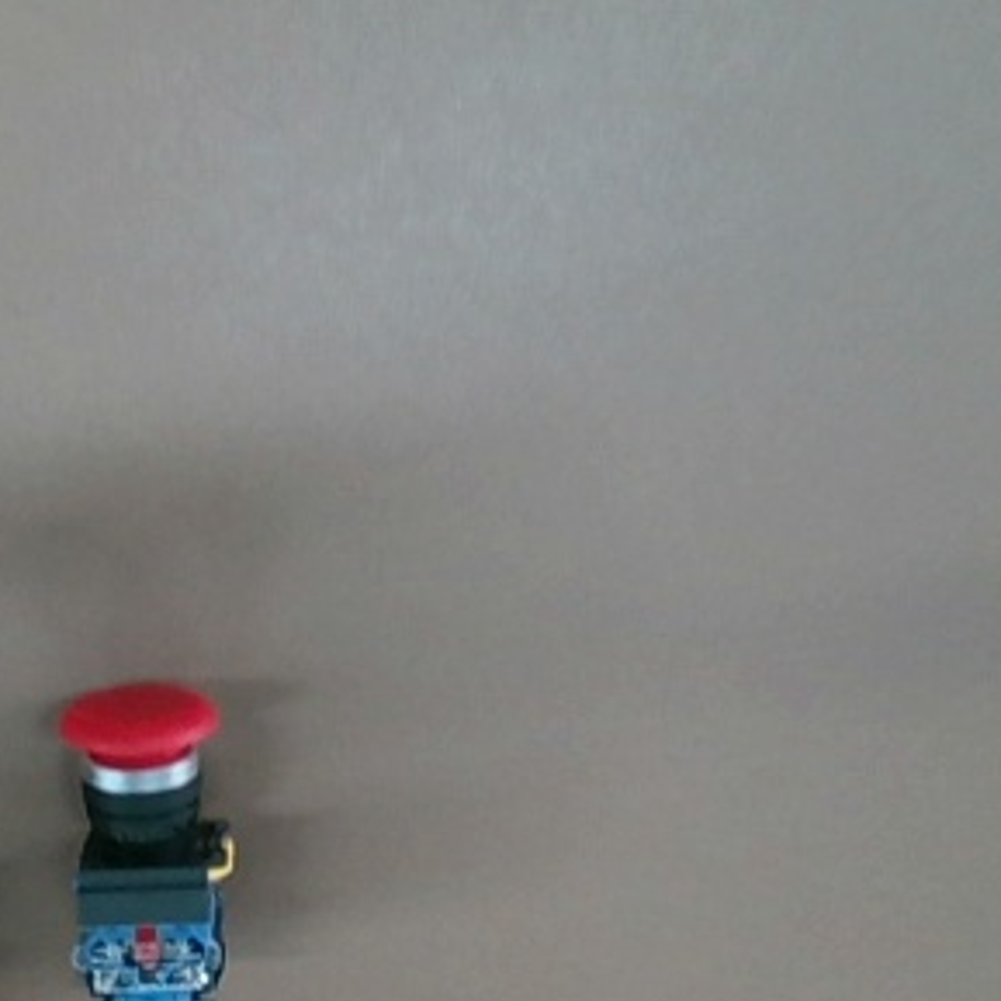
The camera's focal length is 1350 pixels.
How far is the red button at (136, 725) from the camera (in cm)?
33.1
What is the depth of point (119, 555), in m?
0.339
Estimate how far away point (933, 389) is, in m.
0.337
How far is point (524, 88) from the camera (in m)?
0.316
